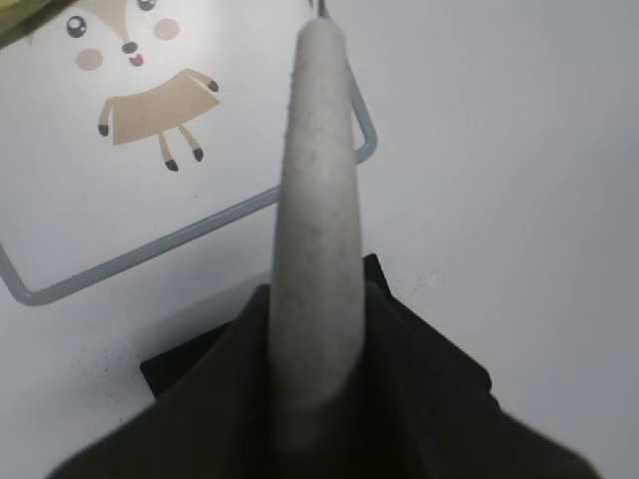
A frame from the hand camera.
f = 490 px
What distance is the surface at (104, 70) from the camera at? (in mm) Answer in a sentence.
Answer:
Relative to the camera, the surface at (104, 70) sits at a depth of 256 millimetres.
How far away from the viewer does the surface at (608, 86) sit? (in mm) Answer in a sentence.
Answer:
The picture puts the surface at (608, 86) at a depth of 324 millimetres.
Would the surface at (288, 302) be more than 210 millimetres from the camera in this shot? Answer yes or no.
Answer:
no
For this photo, is the surface at (240, 362) or the surface at (461, 158) closer to the camera? Answer in a sentence.
Answer:
Between the surface at (240, 362) and the surface at (461, 158), the one more in the foreground is the surface at (240, 362).
